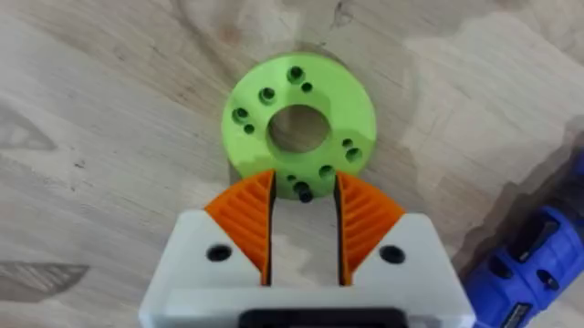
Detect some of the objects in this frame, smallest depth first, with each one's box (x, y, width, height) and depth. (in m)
- black screw: [380, 245, 25, 19]; 0.095 m
- black screw: [206, 244, 26, 18]; 0.096 m
- green plastic ring: [222, 53, 154, 147]; 0.177 m
- black screw: [294, 181, 20, 22]; 0.202 m
- blue power tool: [464, 152, 120, 176]; 0.220 m

